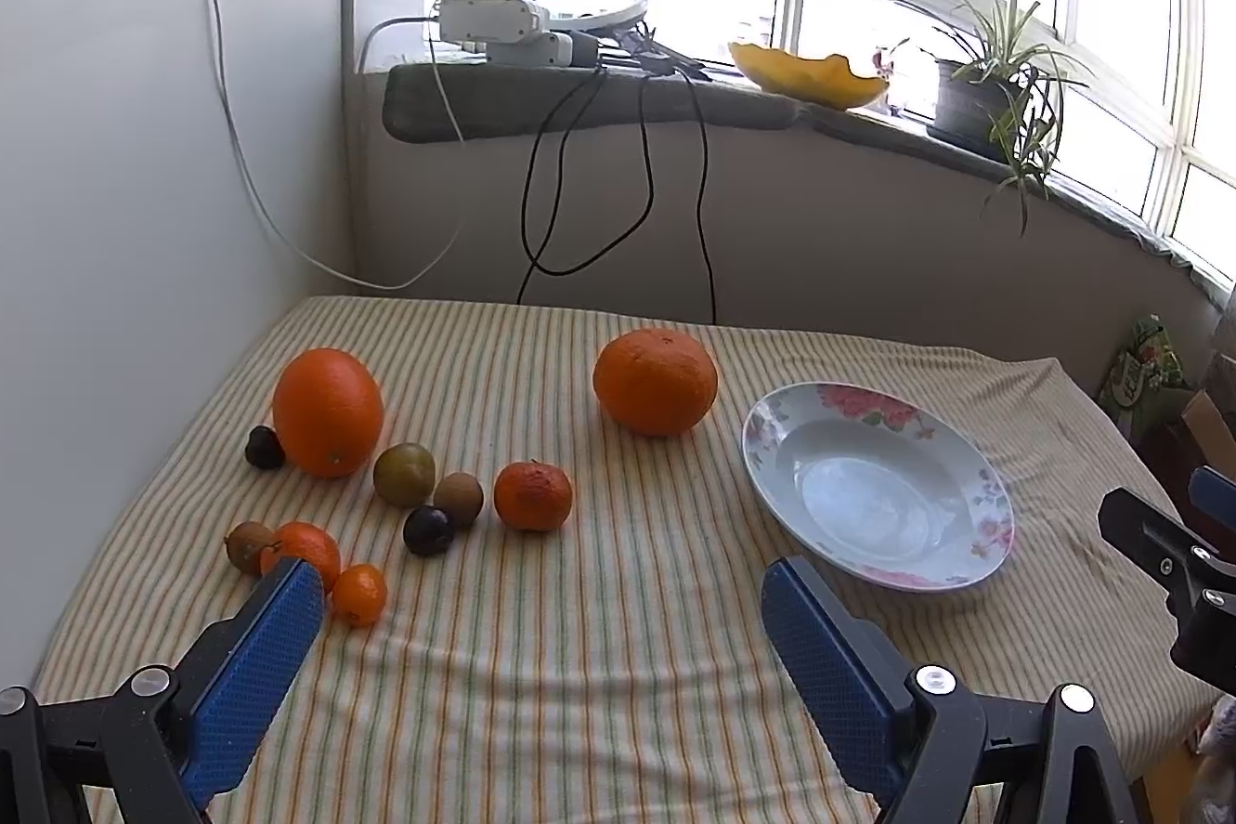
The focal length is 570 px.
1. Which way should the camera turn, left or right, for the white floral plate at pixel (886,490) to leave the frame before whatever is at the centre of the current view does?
Left
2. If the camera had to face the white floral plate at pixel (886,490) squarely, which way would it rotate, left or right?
Right
